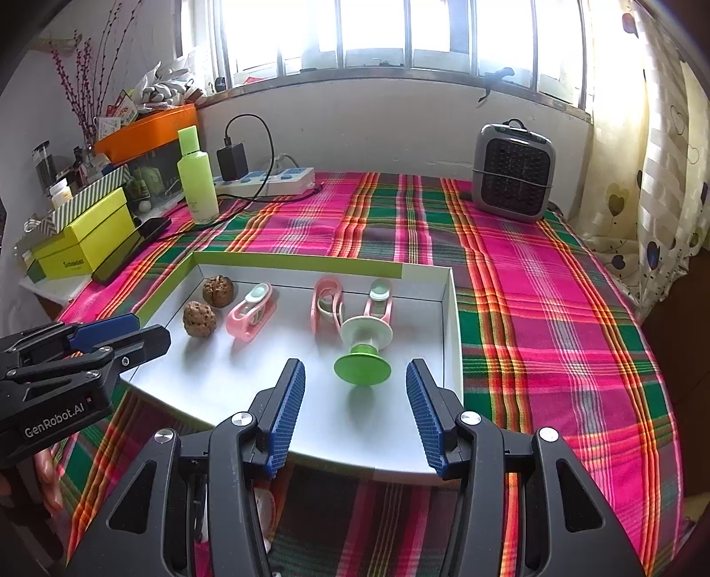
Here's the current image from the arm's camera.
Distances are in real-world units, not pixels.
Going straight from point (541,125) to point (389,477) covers 67 centimetres.
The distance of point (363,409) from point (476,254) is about 20 centimetres.
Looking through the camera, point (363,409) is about 16 centimetres away.
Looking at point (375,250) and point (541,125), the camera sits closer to point (375,250).
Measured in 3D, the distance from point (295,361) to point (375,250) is 19 centimetres.
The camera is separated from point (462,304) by 22 centimetres.
